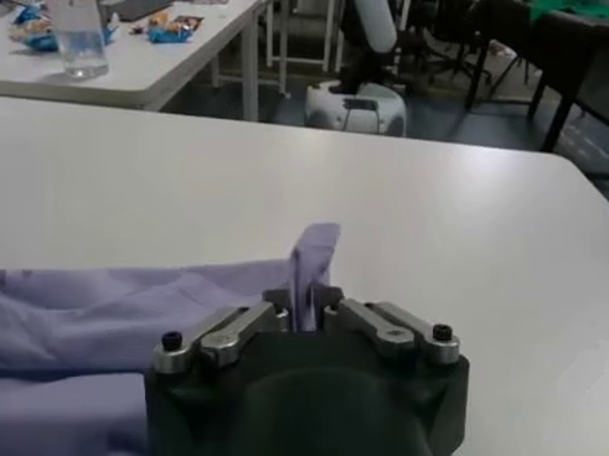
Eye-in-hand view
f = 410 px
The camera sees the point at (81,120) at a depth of 0.534 m.
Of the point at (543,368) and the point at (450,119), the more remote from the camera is the point at (450,119).
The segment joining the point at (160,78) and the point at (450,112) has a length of 2.650 m.
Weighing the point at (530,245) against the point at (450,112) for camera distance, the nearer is the point at (530,245).
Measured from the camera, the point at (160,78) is 0.692 m away.
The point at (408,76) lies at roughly 3.426 m from the camera.
